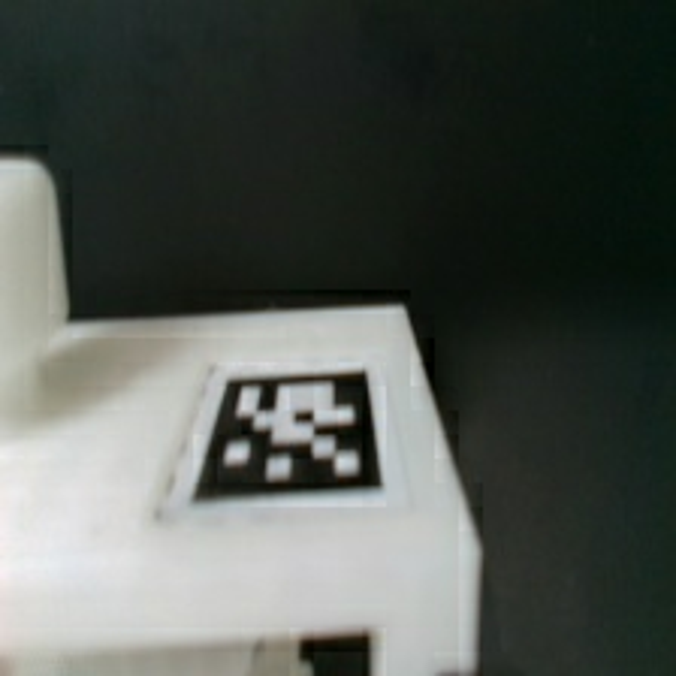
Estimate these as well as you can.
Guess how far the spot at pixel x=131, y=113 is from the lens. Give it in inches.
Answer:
About 3.4 inches
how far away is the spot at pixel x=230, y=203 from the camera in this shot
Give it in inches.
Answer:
About 3.5 inches
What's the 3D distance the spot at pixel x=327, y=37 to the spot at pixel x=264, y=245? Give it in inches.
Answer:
About 1.0 inches
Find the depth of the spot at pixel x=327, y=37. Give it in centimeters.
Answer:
About 8.4 centimeters
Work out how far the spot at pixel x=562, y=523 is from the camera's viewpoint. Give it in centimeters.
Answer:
About 9.8 centimeters
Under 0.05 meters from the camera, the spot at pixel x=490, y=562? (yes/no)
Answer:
No
